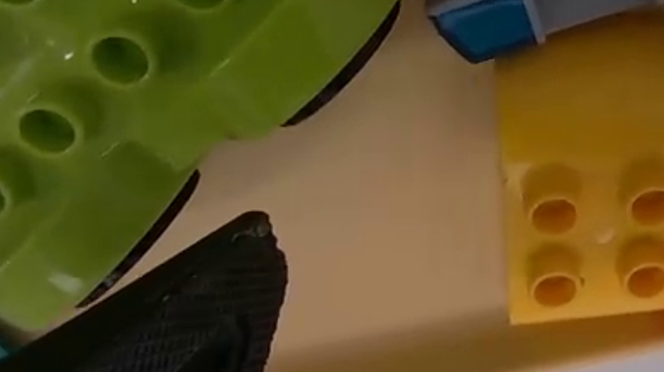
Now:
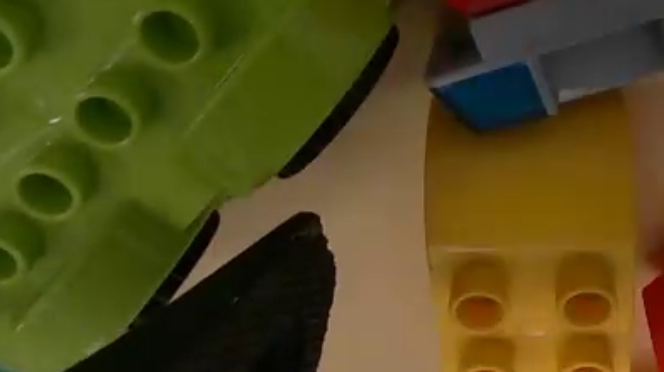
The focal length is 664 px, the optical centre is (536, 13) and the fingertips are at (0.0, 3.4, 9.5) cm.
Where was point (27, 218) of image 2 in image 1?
[23, 156]
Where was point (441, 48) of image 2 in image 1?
out of view
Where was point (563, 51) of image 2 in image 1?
out of view
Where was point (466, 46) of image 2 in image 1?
out of view
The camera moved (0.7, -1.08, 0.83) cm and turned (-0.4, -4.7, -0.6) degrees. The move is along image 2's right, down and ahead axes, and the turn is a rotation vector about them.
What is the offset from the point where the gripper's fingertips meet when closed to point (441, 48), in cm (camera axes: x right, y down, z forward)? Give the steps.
Match in image 1: out of view, so can't triangulate
Depth ≈ 9.9 cm
Right of the camera = (x − centre x) × depth ÷ focal length = (441 − 536) × 9.9 ÷ 664 = -1.4 cm
Down from the camera = (y − centre y) × depth ÷ focal length = (48 − 13) × 9.9 ÷ 664 = 0.5 cm
Offset = (right, down, depth) − fingertips = (-1.4, 0.5, 9.9) − (0.0, 3.4, 9.5) = (-1.4, -2.9, 0.4) cm
Would closing now pinch that exact spot? no
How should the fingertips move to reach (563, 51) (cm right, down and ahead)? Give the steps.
Match in image 1: out of view, so can't triangulate
Depth ≈ 9.0 cm
Right of the camera = (x − centre x) × depth ÷ focal length = (563 − 536) × 9.0 ÷ 664 = 0.4 cm
Down from the camera = (y − centre y) × depth ÷ focal length = (51 − 13) × 9.0 ÷ 664 = 0.5 cm
Offset = (right, down, depth) − fingertips = (0.4, 0.5, 9.0) − (0.0, 3.4, 9.5) = (0.4, -2.9, -0.5) cm
Would closing now pinch that exact spot? no
